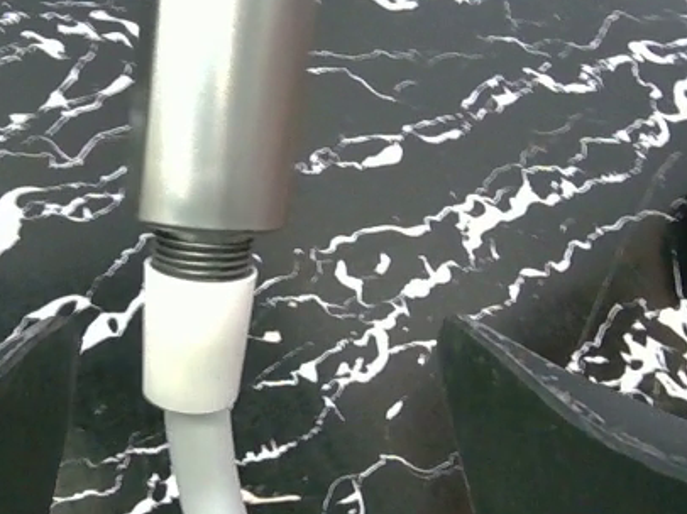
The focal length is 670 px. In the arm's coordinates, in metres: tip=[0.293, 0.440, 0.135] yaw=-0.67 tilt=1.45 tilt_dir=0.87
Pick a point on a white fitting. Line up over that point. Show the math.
White fitting: at (195, 318)
Going straight down, the gripper lands at: (252, 328)
Offset right in the picture: about -0.015 m
Offset up in the picture: about -0.008 m
Picture right, in the arm's axes = (cos(yaw), sin(yaw)) = (cos(-0.67), sin(-0.67)) = (0.784, -0.621)
Picture up, in the arm's axes = (-sin(yaw), cos(yaw)) = (0.621, 0.784)
Move = offset right * picture right + offset up * picture up = -0.015 * (0.784, -0.621) + (-0.008) * (0.621, 0.784) = (-0.017, 0.003) m
Goal = tip + move = (0.293, 0.440) + (-0.017, 0.003) = (0.276, 0.443) m
Length of the move = sqrt((-0.017)^2 + 0.003^2) = 0.017 m
Lined up before moving (within 0.02 m)? 0.017 < 0.02, so yes
